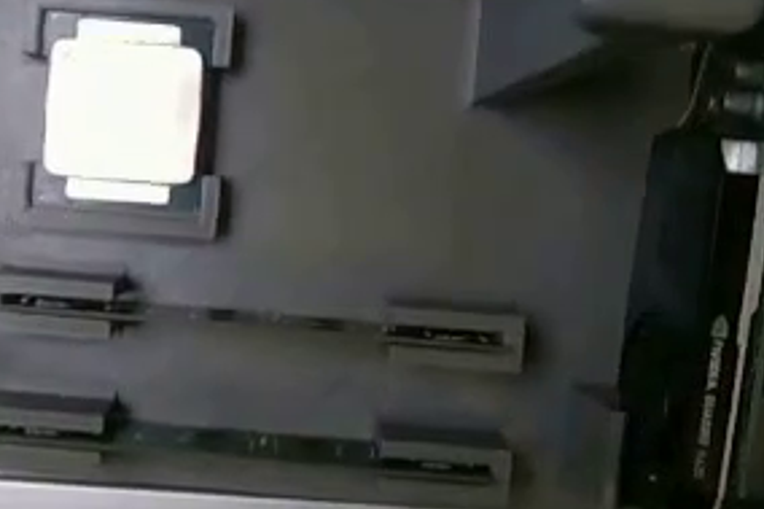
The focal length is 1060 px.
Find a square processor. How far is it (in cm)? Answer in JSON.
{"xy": [119, 98], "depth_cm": 28.9}
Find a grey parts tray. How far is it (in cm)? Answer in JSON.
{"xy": [377, 192], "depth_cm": 30.1}
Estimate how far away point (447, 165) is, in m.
0.30
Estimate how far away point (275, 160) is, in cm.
30.2
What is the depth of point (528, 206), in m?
0.30
